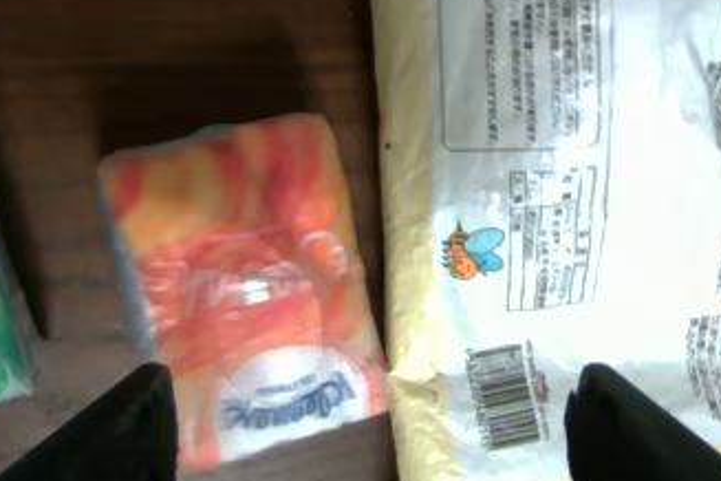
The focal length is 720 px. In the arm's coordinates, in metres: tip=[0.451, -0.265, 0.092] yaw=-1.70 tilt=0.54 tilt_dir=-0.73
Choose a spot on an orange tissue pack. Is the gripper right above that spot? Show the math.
Orange tissue pack: pixel (226, 199)
Spot straight below the gripper: (267, 304)
Gap right in the image ≈ -0.009 m
Gap up in the image ≈ 0.023 m
Image right, in the arm's axes = (cos(yaw), sin(yaw)) = (cos(-1.70), sin(-1.70)) = (-0.129, -0.992)
Image up, in the arm's axes = (-sin(yaw), cos(yaw)) = (0.992, -0.129)
Move = gap right × image right + gap up × image up = -0.009 × (-0.129, -0.992) + 0.023 × (0.992, -0.129) = (0.024, 0.006) m
Target = tip + move = (0.451, -0.265) + (0.024, 0.006) = (0.475, -0.259) m
Distance to move = √(0.024² + 0.006²) = 0.025 m
Lined up (within 0.02 m)? 0.025 ≥ 0.02, so no
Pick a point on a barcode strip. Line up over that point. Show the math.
Barcode strip: pixel (497, 369)
Spot straight below the gripper: (267, 304)
Gap right in the image ≈ 0.061 m
Gap up in the image ≈ -0.022 m
Image right, in the arm's axes = (cos(yaw), sin(yaw)) = (cos(-1.70), sin(-1.70)) = (-0.129, -0.992)
Image up, in the arm's axes = (-sin(yaw), cos(yaw)) = (0.992, -0.129)
Move = gap right × image right + gap up × image up = 0.061 × (-0.129, -0.992) + (-0.022) × (0.992, -0.129) = (-0.030, -0.058) m
Target = tip + move = (0.451, -0.265) + (-0.030, -0.058) = (0.421, -0.323) m
Distance to move = √((-0.030)² + (-0.058)²) = 0.065 m
Lined up to begin with (within 0.02 m)? 0.065 ≥ 0.02, so no
